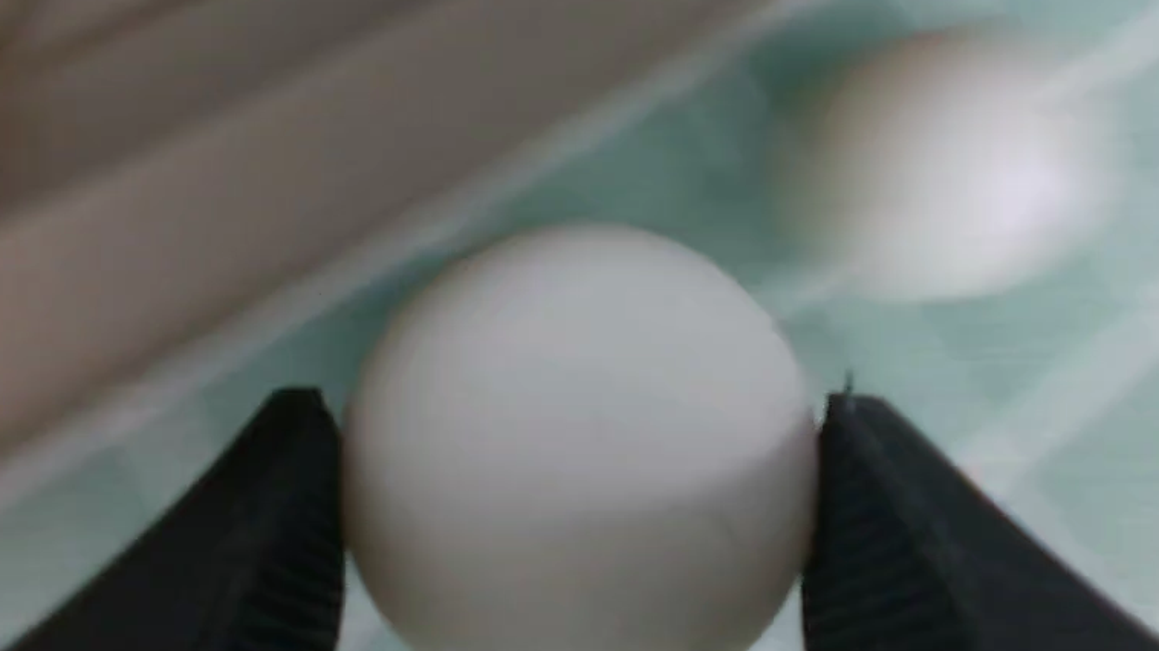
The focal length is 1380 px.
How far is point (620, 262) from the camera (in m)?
0.133
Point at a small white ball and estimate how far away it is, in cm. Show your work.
Position in the image: (959, 168)
Edge pixels: (897, 44), (1009, 287)
Size in the image = sqrt((1009 - 897)^2 + (287 - 44)^2) = 268 px
True size ≈ 3.8 cm
Depth = focal length * true size / size in the image = 1380 * 3.8 / 268 = 19.6 cm
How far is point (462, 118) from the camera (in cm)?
10.7
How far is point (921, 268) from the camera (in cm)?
18.6
